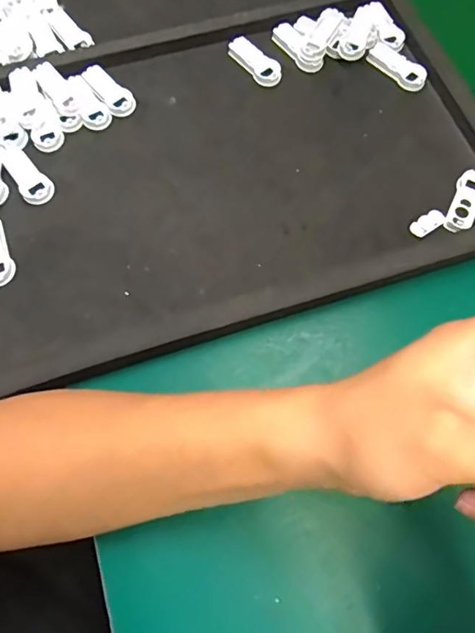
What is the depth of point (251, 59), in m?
0.425
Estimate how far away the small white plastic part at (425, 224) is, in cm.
36.5
